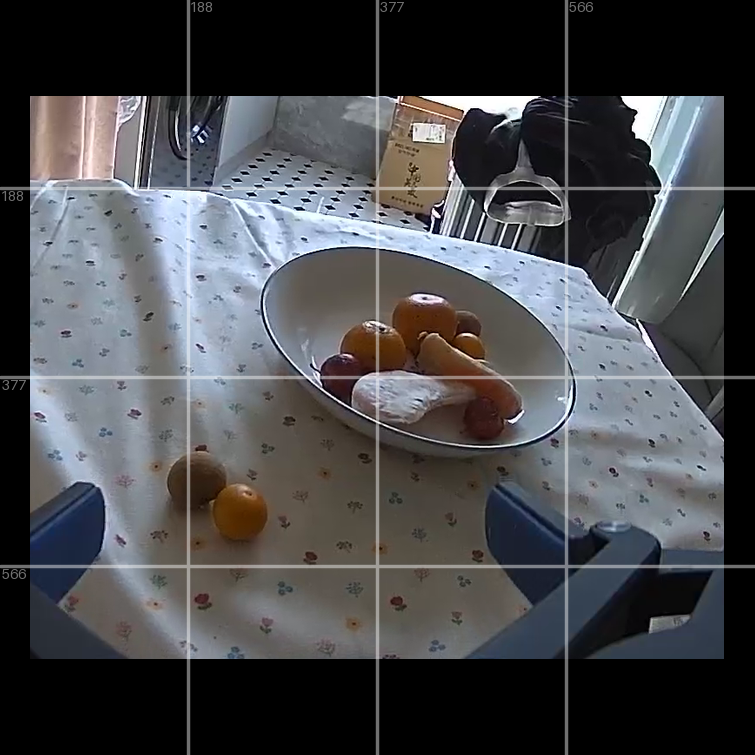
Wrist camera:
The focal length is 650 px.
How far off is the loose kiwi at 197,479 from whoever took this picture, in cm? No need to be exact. 29
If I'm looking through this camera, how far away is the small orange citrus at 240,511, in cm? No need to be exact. 28
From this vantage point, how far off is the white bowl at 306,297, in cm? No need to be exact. 43
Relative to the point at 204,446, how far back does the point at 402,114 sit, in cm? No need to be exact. 211
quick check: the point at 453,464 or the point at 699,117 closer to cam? point at 453,464
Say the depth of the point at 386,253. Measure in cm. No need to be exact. 48
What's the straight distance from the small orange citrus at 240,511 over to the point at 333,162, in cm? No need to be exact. 284
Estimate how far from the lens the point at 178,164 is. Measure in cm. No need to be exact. 187
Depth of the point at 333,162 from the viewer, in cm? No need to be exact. 291
